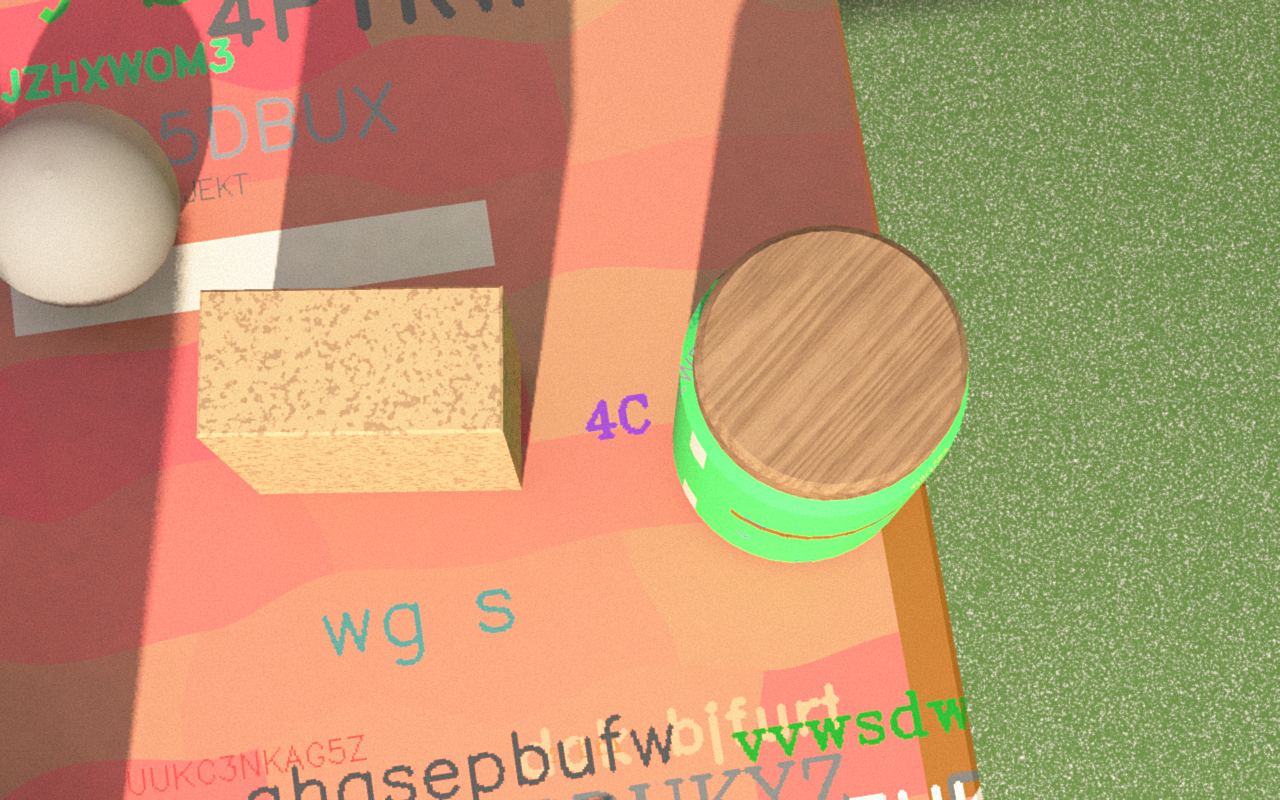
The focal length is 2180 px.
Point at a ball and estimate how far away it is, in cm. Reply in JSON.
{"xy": [83, 205], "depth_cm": 57.7}
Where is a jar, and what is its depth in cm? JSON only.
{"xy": [817, 391], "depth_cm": 50.3}
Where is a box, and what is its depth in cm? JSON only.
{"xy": [361, 388], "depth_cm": 52.7}
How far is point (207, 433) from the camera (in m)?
0.525
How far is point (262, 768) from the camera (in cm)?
60.2
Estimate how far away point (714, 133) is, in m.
0.638
